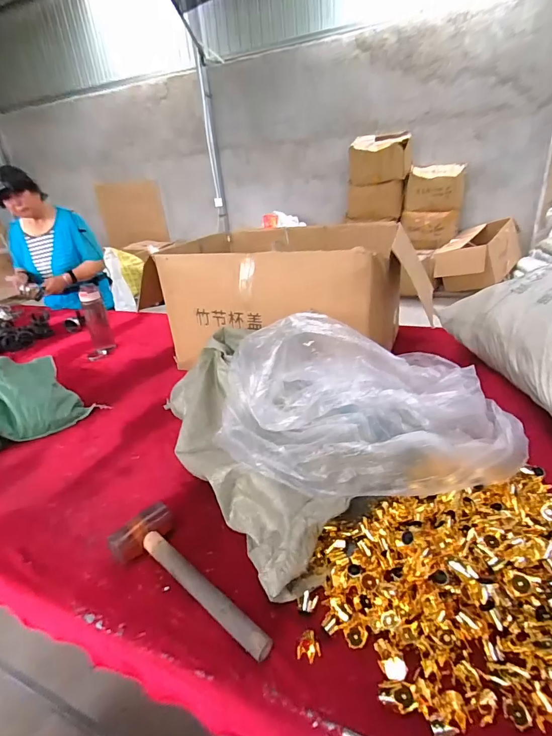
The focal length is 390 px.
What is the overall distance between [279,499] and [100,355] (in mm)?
1150

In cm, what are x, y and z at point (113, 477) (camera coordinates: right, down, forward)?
(-33.0, 22.4, 80.4)

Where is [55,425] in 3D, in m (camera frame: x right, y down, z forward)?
(-0.583, 0.151, 1.045)

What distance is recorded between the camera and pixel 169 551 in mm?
621

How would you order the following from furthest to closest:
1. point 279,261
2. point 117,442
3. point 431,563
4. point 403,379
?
point 279,261 > point 117,442 > point 403,379 > point 431,563

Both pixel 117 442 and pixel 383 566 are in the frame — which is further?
pixel 117 442

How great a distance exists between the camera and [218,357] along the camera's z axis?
962 millimetres

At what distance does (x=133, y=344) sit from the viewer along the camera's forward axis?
5.194ft

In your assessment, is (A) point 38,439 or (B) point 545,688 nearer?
(B) point 545,688

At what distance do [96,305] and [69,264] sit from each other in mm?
791

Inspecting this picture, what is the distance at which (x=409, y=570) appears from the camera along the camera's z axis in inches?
21.03

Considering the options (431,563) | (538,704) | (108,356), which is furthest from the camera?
(108,356)

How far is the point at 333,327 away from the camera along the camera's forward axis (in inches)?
29.58

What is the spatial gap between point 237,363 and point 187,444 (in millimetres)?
200

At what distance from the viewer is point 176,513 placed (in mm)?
715

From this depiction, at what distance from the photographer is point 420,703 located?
430 millimetres

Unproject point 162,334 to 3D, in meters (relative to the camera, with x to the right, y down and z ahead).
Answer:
(-0.466, -0.137, 1.624)

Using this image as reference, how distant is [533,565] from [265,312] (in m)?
0.795

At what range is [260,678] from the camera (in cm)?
47.6

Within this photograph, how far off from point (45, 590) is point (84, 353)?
41.27 inches

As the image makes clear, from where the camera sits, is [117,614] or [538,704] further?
[117,614]

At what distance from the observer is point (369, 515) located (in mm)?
649

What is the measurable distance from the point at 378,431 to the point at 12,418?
2.971 ft
